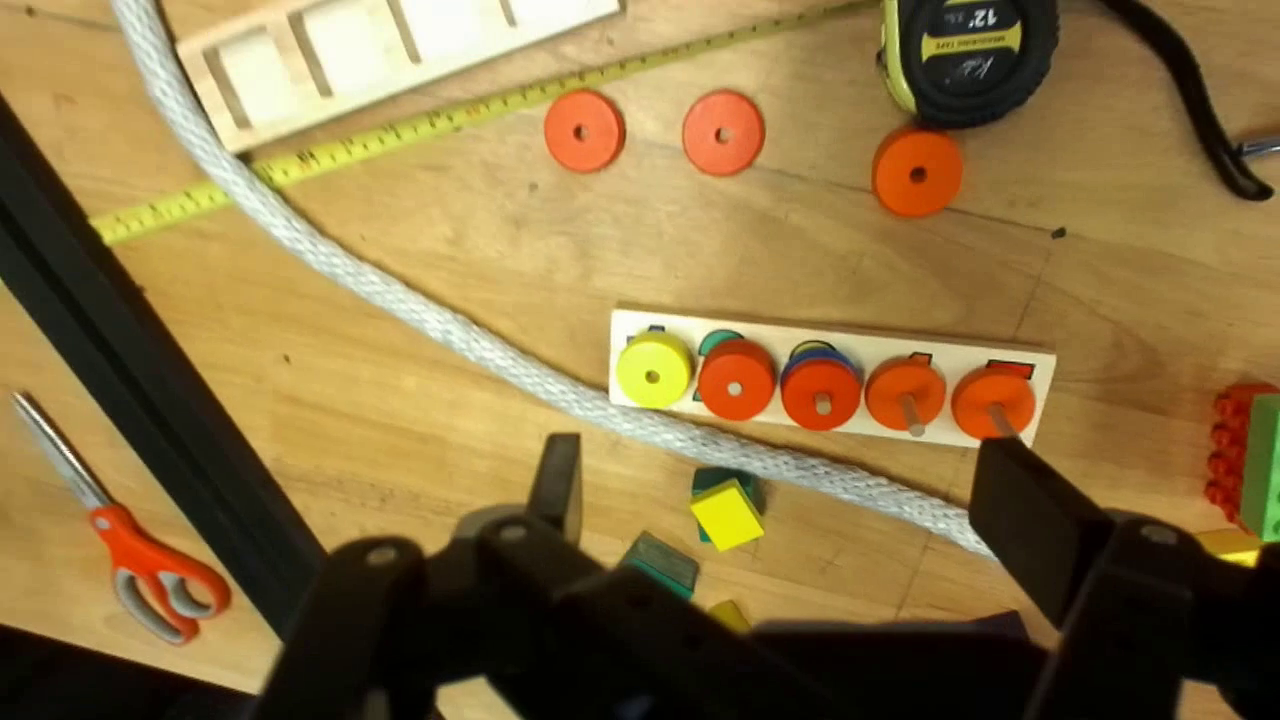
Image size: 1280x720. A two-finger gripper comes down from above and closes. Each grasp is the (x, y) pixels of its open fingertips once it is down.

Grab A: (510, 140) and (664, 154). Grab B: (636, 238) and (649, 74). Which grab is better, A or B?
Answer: A

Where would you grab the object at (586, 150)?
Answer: [[556, 68], [614, 188]]

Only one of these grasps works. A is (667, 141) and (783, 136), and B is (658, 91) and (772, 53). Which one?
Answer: A

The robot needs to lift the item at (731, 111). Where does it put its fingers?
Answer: [[669, 98], [778, 167]]

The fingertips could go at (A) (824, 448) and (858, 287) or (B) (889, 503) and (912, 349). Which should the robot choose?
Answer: A

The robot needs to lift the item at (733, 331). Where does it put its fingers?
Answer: [[776, 427], [804, 297]]

